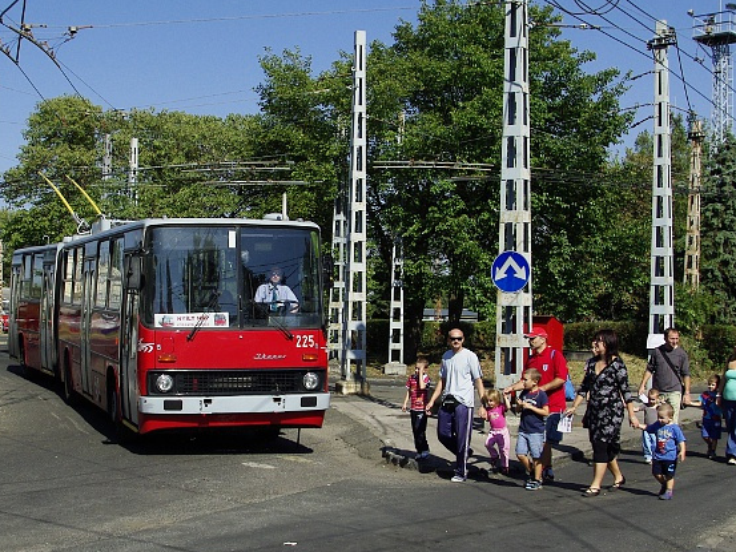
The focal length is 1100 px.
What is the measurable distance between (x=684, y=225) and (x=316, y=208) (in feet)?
97.7

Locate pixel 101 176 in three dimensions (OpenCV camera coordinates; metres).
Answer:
(-11.13, -4.19, 45.13)

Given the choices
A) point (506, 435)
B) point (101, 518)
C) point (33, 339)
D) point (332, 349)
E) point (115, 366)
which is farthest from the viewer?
point (332, 349)

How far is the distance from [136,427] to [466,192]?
88.6 feet

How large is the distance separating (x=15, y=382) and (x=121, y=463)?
1444 cm

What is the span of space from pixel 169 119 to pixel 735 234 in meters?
32.0

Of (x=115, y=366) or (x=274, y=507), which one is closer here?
(x=274, y=507)

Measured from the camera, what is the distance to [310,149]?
144 feet

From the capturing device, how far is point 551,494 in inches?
494

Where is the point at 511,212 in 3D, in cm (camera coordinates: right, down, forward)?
(231, -104, 1812)

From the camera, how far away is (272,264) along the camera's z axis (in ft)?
49.6

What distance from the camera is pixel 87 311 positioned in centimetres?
1906

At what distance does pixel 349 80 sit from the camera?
43.0 m

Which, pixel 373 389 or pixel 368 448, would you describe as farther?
pixel 373 389

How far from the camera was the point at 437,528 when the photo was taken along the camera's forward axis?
9.92 metres

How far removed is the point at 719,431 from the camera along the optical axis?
17.1m

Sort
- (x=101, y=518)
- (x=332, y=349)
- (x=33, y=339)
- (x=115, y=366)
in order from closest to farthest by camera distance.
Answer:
(x=101, y=518) < (x=115, y=366) < (x=33, y=339) < (x=332, y=349)

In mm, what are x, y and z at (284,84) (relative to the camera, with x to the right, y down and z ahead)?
(-3525, -8026, 45853)

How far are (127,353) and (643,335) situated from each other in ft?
121

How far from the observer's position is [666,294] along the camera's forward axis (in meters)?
24.8

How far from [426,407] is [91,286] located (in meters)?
7.24

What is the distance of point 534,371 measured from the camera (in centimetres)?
1288

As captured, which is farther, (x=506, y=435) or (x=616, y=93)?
(x=616, y=93)
